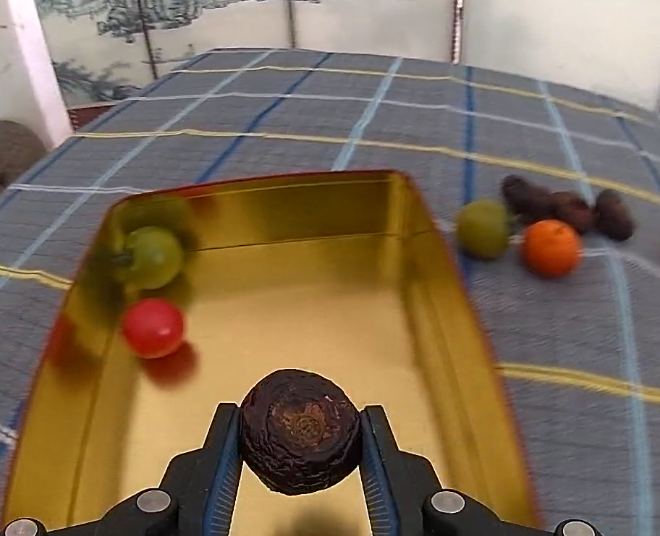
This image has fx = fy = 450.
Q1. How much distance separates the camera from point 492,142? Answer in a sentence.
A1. Seen from the camera, point 492,142 lies at a depth of 38.9 cm.

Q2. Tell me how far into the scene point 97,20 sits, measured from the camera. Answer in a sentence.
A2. Along the camera's viewing axis, point 97,20 is 117.1 cm out.

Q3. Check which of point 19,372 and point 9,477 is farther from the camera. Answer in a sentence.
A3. Of point 19,372 and point 9,477, the more distant from the viewpoint is point 19,372.

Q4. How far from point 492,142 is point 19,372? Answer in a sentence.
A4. distance from point 19,372 to point 492,142 is roughly 41.7 cm

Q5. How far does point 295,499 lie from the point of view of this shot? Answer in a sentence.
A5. From the viewpoint of this photo, point 295,499 is 15.9 cm away.

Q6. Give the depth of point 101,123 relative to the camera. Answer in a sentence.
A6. Point 101,123 is at a depth of 46.6 cm.

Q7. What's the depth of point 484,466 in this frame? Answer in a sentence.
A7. Looking through the camera, point 484,466 is about 15.1 cm away.

